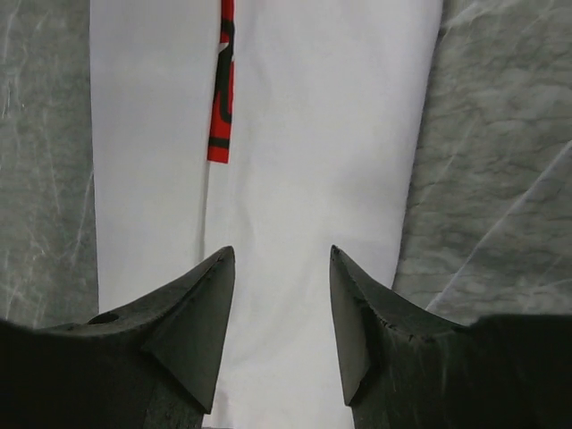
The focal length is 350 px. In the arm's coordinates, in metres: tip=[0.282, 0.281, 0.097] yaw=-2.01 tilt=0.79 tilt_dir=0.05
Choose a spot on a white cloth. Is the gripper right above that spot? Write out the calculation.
White cloth: at (331, 71)
Going straight down, the gripper lands at: (341, 218)
Gap right in the image ~ -0.007 m
Gap up in the image ~ 0.088 m
Image right, in the arm's axes = (cos(yaw), sin(yaw)) = (cos(-2.01), sin(-2.01)) = (-0.425, -0.905)
Image up, in the arm's axes = (-sin(yaw), cos(yaw)) = (0.905, -0.425)
Move = gap right * image right + gap up * image up = -0.007 * (-0.425, -0.905) + 0.088 * (0.905, -0.425) = (0.083, -0.031) m
Goal = tip + move = (0.282, 0.281) + (0.083, -0.031) = (0.365, 0.250) m
Distance to move = sqrt(0.083**2 + (-0.031)**2) = 0.089 m
Lined up (within 0.02 m)? 0.089 >= 0.02, so no
